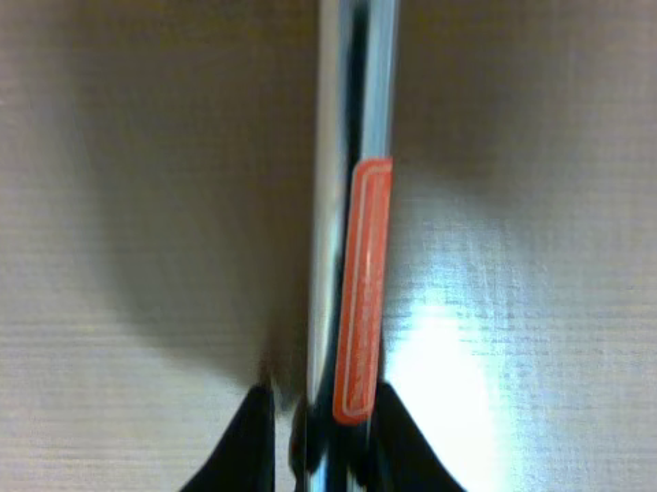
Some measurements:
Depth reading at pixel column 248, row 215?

0.08 m.

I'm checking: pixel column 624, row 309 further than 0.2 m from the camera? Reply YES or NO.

NO.

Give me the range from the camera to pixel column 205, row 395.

0.10 m.

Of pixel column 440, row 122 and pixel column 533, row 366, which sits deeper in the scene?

Pixel column 533, row 366.

